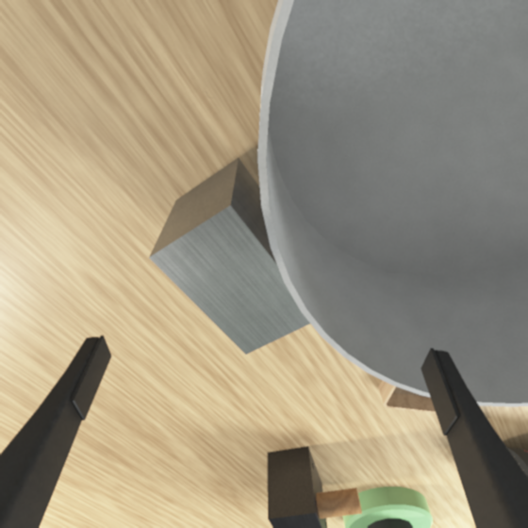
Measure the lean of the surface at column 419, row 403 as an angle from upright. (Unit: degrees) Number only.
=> 0
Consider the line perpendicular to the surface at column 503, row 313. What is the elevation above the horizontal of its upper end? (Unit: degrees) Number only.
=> 1
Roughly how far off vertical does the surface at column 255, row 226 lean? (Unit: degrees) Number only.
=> 0
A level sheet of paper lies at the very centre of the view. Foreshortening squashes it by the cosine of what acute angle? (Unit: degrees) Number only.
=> 33
